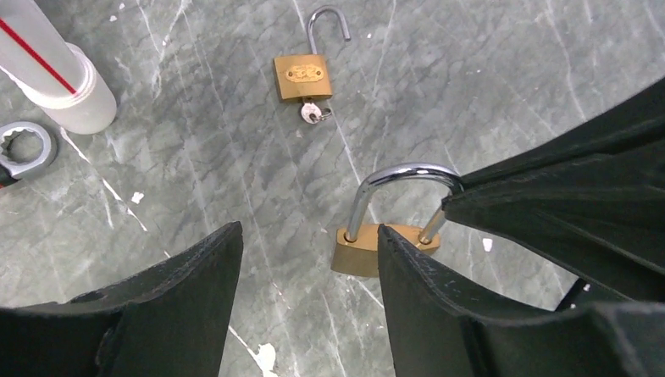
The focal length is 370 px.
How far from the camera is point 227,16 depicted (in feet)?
0.844

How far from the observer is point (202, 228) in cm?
22.7

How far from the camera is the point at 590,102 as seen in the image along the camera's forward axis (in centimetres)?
32.6

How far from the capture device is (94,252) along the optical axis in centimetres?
21.0

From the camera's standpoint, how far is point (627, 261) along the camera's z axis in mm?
128

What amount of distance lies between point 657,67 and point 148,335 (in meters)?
0.474

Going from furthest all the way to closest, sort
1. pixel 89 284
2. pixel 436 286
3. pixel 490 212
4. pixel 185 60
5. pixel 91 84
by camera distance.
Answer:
pixel 185 60
pixel 89 284
pixel 91 84
pixel 490 212
pixel 436 286

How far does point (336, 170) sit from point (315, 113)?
0.042 m

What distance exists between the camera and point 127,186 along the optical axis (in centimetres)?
22.1

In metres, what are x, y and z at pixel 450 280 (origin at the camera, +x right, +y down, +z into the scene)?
(0.028, 0.022, 0.089)

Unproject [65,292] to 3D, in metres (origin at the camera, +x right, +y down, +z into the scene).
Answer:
(-0.152, 0.059, 0.203)

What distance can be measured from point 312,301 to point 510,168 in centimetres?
15.0

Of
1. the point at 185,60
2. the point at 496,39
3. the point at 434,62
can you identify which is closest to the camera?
the point at 185,60

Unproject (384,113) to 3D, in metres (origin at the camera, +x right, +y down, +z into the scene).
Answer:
(0.038, -0.056, 0.273)

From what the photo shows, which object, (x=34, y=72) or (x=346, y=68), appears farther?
(x=346, y=68)

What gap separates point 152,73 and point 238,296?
0.510ft

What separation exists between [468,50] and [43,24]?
28.3cm

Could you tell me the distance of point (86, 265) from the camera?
0.208m

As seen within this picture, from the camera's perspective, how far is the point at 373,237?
0.208 m

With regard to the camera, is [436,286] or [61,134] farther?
[61,134]

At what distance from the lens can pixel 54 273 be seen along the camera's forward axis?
20.3 centimetres

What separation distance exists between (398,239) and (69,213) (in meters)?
0.198
